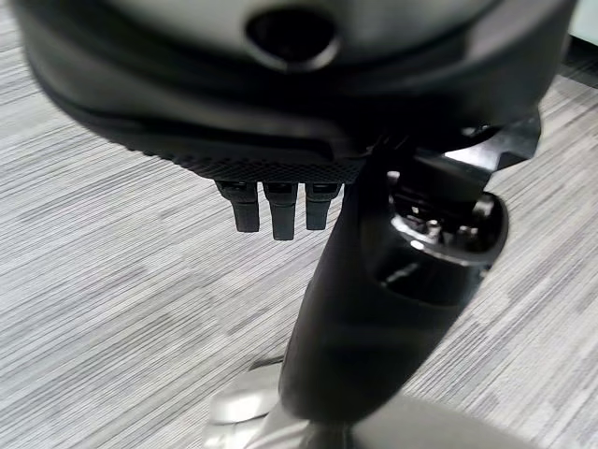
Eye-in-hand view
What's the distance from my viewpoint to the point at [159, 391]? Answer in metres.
~0.488 metres.
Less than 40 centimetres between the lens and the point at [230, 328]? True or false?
False.
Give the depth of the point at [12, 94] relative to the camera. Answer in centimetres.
~56.4 centimetres.
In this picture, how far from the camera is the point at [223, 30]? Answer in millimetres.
~44 millimetres.
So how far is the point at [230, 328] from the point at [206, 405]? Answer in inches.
~5.1 inches.
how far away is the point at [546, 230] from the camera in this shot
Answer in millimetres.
~739 millimetres.
